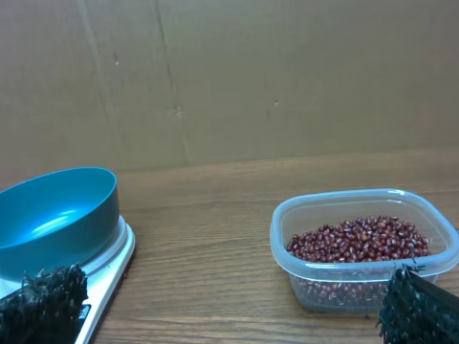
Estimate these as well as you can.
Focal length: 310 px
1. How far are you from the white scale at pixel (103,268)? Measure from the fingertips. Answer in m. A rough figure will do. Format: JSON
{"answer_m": 0.31}
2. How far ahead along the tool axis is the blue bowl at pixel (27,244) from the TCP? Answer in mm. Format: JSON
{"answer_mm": 155}
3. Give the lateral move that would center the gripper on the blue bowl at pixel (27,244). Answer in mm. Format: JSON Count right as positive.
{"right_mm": -194}
